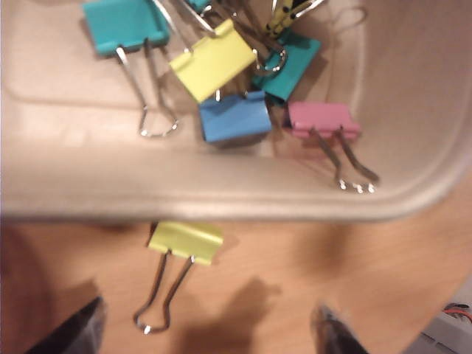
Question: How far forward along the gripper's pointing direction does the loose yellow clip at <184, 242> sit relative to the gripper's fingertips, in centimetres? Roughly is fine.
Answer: 4 centimetres from the fingertips.

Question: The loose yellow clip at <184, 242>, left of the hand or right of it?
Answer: My answer: left.

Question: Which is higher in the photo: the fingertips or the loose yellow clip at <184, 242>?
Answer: The loose yellow clip at <184, 242> is higher in the photo.

